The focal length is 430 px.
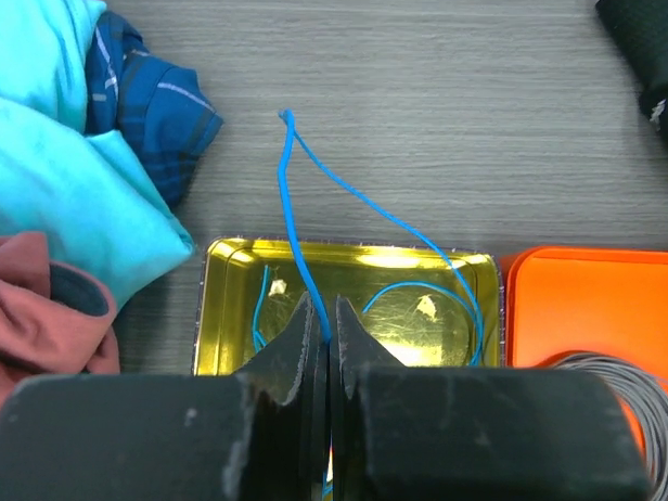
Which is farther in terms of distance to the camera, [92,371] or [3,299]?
[92,371]

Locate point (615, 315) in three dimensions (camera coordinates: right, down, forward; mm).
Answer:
(188, 43, 281)

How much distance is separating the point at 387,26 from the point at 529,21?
0.10 m

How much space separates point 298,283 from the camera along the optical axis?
0.943ft

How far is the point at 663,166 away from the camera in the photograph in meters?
0.29

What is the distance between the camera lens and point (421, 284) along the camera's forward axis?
28.4cm

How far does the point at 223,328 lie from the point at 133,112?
0.463 ft

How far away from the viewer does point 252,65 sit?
0.31m

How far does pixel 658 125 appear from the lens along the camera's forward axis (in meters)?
0.28

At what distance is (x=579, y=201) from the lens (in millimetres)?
294

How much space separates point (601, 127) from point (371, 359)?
30.0cm

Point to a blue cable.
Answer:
(286, 123)

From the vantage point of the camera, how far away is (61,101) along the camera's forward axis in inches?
9.67

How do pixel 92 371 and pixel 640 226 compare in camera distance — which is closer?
pixel 92 371

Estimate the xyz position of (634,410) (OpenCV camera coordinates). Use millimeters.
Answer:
(195, 104, 270)

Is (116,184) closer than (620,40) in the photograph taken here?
Yes

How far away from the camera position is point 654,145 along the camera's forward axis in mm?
296

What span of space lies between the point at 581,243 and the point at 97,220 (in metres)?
0.30
